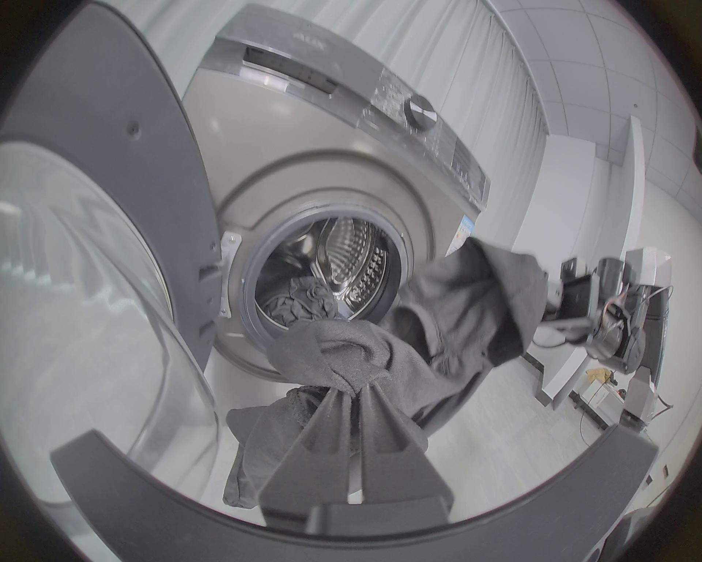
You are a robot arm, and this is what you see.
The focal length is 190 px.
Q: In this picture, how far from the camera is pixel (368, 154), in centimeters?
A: 24.0
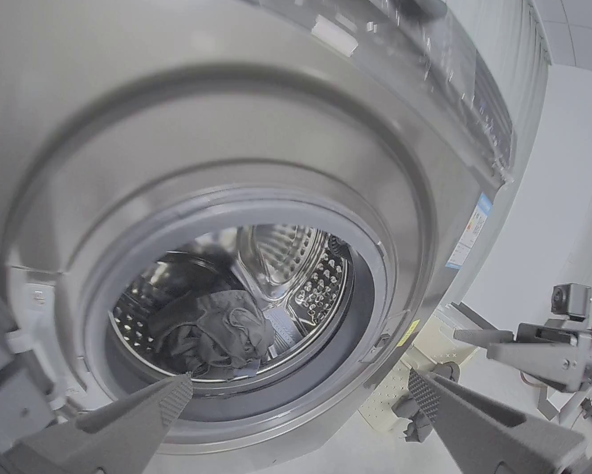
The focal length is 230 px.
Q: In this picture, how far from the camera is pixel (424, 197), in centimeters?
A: 21.0
